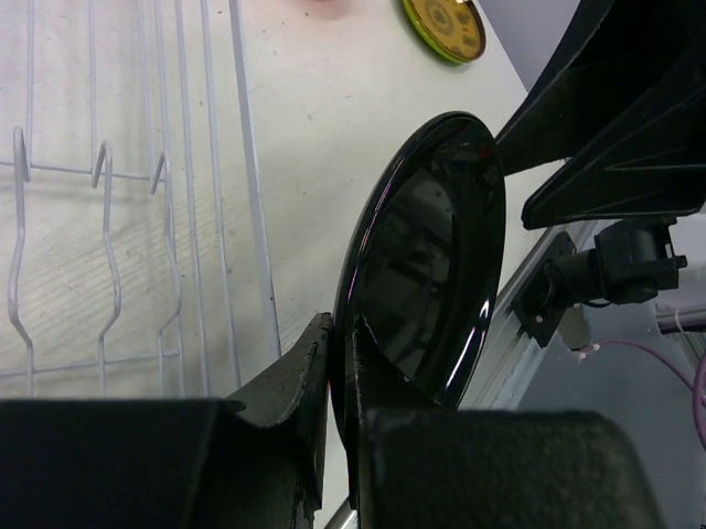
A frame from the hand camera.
Question: Compare the surface at x=650, y=129 with the black plate at pixel x=430, y=265: which one is closer to the camera?
Answer: the surface at x=650, y=129

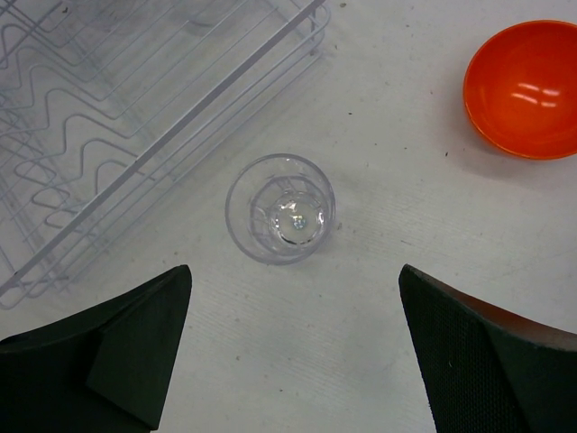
Question: Compare the surface at x=167, y=89 with the surface at x=513, y=198: which one is closer to the camera?
Answer: the surface at x=513, y=198

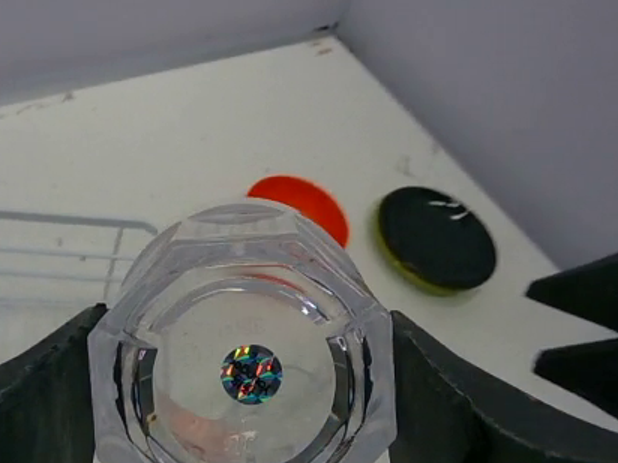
Question: Compare the held tumbler at pixel x=243, y=376 with the plate at pixel x=437, y=235: which one is closer to the camera?
Answer: the held tumbler

